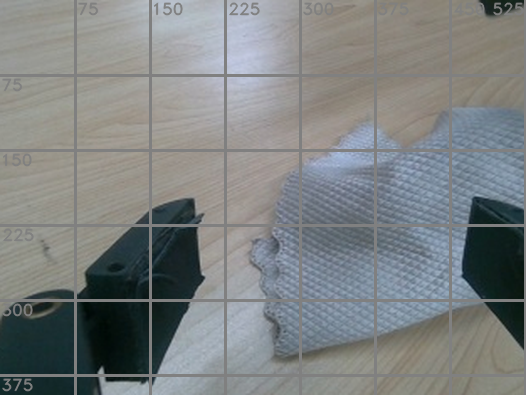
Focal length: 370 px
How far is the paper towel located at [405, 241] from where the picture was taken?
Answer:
15.3 cm.
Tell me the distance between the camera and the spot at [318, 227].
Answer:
17.3 cm.
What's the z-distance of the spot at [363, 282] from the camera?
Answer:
16.1 cm.
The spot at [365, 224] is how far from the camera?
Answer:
15.9 cm.
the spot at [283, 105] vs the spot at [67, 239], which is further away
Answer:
The spot at [283, 105].
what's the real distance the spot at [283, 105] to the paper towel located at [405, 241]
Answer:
14.4 cm.
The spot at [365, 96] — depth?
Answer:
27.3 cm.
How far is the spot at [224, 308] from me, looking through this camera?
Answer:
17.3 cm.
